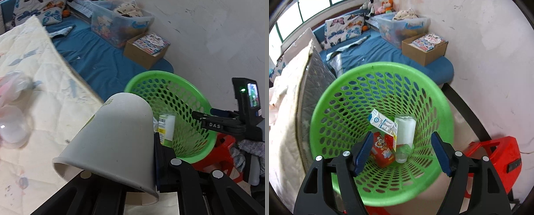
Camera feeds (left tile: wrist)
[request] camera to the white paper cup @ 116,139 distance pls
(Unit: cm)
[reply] 8.1 centimetres.
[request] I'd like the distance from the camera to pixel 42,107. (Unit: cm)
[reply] 19.8 centimetres.
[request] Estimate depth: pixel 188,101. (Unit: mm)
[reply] 418 millimetres.
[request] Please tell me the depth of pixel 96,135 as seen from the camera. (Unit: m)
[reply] 0.081 metres.
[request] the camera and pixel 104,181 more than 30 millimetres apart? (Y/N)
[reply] Y.
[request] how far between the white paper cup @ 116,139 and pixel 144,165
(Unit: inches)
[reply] 0.9 inches.
